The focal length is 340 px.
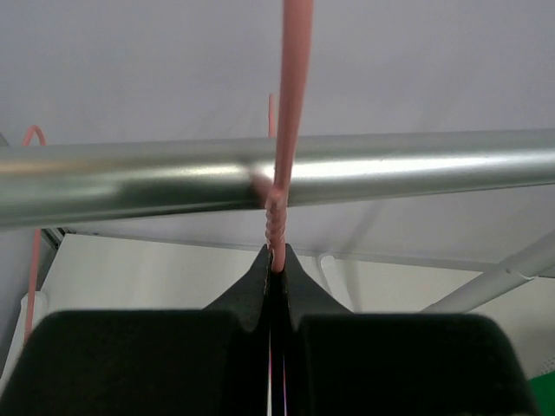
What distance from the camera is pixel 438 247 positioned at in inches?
26.01

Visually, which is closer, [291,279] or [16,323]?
[291,279]

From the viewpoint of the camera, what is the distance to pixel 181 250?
63.0 cm

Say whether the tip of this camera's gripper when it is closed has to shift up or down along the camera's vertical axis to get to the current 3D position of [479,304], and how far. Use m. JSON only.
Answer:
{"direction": "down", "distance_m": 0.066}

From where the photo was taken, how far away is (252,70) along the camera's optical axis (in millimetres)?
344

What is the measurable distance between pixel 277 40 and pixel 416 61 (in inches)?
5.50

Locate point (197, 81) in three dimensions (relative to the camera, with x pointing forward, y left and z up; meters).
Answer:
(0.355, 0.088, 0.136)

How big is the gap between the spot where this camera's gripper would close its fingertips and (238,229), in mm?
467

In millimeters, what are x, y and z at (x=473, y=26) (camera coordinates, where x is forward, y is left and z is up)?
(304, -176, 167)

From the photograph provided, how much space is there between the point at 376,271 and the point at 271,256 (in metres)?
0.590

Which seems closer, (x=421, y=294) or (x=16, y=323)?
(x=16, y=323)

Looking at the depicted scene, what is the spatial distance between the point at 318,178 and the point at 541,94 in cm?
40.3

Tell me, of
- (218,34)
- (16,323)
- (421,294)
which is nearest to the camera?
(218,34)

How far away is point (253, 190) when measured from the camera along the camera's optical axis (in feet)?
0.300

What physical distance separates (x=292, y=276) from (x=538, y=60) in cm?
37.8

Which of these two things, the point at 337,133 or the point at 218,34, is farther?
the point at 337,133

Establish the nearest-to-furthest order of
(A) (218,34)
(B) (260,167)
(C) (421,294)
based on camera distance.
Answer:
(B) (260,167), (A) (218,34), (C) (421,294)

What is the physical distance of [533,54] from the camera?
327 mm

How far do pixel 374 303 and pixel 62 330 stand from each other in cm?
64.8

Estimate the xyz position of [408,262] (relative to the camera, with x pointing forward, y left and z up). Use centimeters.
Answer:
(69.3, -26.2, -10.6)

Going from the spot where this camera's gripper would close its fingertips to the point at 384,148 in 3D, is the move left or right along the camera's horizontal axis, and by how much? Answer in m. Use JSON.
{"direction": "right", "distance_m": 0.032}

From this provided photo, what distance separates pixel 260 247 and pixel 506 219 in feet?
1.436

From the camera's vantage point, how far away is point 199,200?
0.088m

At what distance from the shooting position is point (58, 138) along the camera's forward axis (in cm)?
42.5

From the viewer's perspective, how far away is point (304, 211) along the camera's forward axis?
55.6 cm

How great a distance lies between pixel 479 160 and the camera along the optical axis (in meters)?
0.104

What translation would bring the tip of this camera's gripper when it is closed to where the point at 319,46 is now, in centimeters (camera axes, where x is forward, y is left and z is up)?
(17.2, -3.9, 17.5)
